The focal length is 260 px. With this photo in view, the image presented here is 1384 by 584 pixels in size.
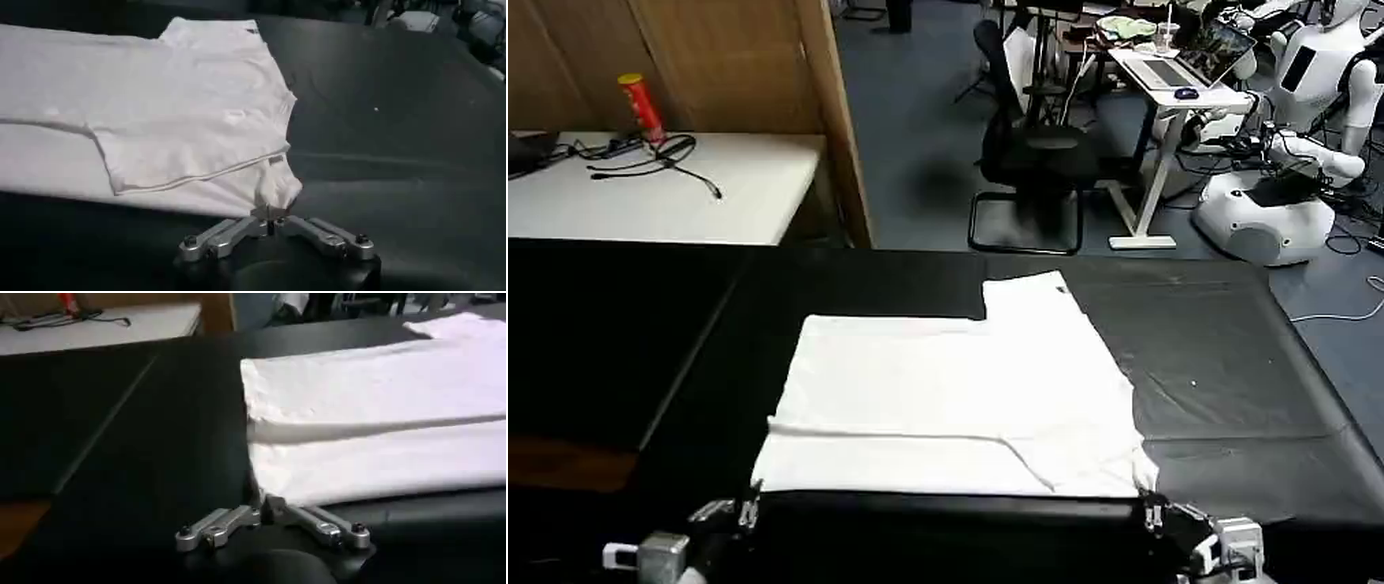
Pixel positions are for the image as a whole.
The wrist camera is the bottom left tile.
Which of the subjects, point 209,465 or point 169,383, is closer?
point 209,465

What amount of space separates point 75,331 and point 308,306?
1.452 metres

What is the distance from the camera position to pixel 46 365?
61.9 centimetres

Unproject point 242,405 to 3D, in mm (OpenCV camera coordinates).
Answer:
(-13, -51, 392)

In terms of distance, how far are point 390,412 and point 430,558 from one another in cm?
16.3

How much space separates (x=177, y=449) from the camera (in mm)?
323

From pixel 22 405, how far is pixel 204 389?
12.93 inches

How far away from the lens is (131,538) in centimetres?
22.8

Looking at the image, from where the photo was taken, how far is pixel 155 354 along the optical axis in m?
0.602

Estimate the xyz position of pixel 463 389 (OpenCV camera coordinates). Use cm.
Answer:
(26.8, -6.3, 32.6)

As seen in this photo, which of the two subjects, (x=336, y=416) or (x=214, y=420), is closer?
(x=336, y=416)

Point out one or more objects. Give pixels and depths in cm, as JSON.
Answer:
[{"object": "T-shirt", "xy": [371, 412], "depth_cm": 30.1}]

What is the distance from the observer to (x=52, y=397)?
47.7cm

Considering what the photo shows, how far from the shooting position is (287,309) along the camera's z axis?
357.0cm

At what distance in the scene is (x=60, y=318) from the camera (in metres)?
1.094

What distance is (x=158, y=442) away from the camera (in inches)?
13.32

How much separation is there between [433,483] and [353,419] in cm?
10.0

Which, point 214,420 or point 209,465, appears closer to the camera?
point 209,465
